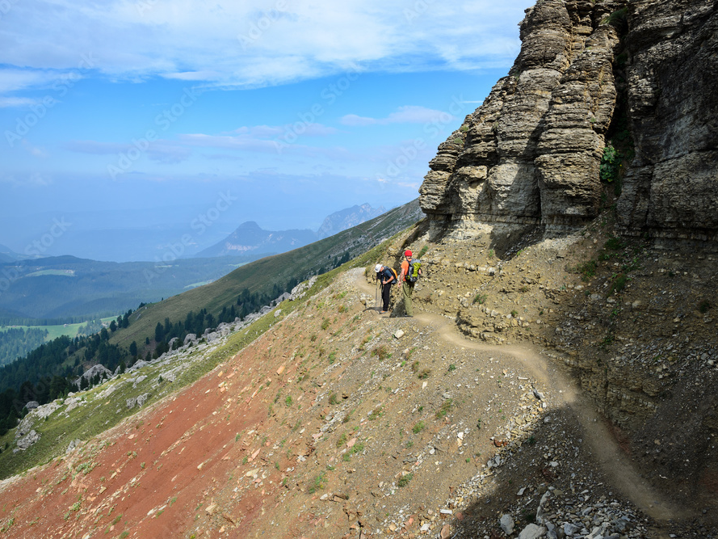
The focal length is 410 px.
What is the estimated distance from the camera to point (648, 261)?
15.9 metres

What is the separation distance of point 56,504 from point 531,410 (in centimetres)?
3839

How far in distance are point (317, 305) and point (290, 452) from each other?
18186 millimetres

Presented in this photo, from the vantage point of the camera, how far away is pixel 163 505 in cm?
2370

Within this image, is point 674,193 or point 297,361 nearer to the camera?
point 674,193

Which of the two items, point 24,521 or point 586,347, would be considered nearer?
point 586,347

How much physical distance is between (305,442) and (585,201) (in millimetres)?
18457

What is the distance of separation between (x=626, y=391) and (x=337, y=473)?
11571 millimetres

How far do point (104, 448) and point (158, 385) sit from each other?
32.2 m

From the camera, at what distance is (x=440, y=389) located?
18400 millimetres

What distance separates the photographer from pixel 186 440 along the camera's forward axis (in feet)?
102

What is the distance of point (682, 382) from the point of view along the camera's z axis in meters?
12.2

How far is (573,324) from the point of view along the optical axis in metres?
17.2

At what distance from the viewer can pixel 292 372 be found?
98.4 ft

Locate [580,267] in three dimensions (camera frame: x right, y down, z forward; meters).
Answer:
(10.10, -0.11, 18.59)

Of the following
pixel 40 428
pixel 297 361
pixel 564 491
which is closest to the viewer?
pixel 564 491

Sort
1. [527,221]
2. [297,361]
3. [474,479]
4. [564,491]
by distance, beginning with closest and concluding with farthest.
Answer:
1. [564,491]
2. [474,479]
3. [527,221]
4. [297,361]

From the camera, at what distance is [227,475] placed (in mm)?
22752

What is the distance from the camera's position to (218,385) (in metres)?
38.1

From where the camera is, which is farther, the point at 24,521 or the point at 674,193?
the point at 24,521

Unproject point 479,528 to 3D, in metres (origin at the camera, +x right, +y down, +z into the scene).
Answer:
(3.61, 7.77, 12.28)

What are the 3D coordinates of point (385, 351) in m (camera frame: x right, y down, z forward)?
(1.55, 4.74, 23.68)

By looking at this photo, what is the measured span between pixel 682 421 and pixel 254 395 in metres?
26.3
